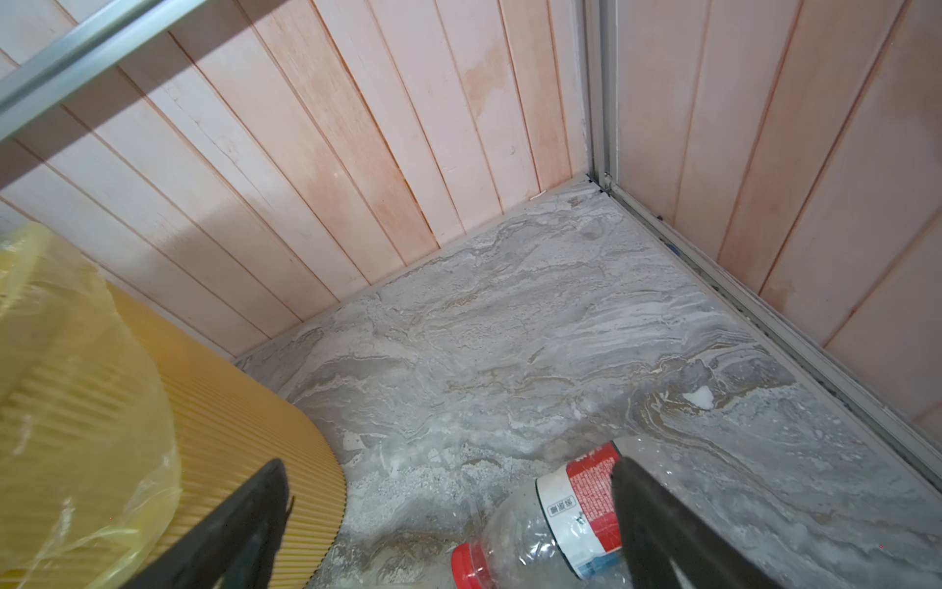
The approach-axis offset between the TCP and the red label is 7.5 cm.
Centering the tool tip on the red label calls for a sideways translation of 7.1 cm right.
Viewed through the wrist-mounted camera, the red label is displaced vertically from the gripper's boresight by 14.8 cm down.
